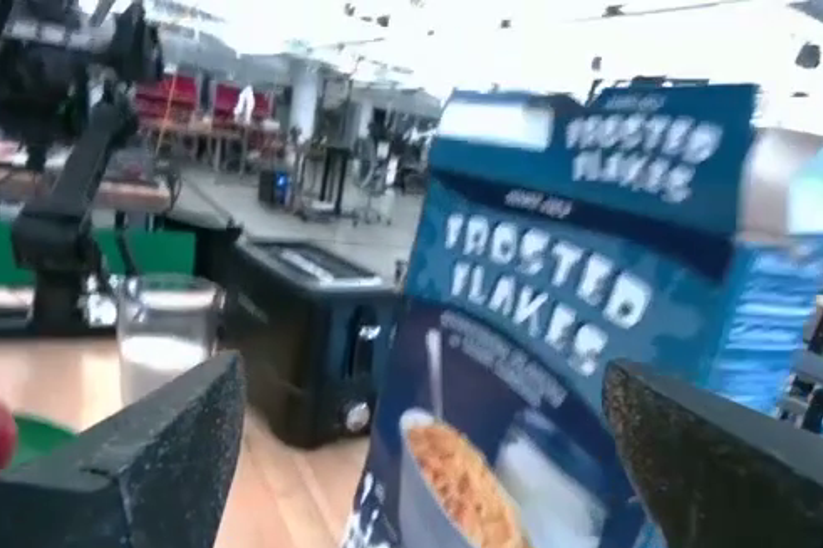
If the box @ (634, 220) were nudged toward the picture's centre line, which way would it travel, left or right?
A) right B) left
B
Which side should I shove the box @ (634, 220) from, right or left, so it slides out of the frame across the more distant side edge?
A) left B) right
B
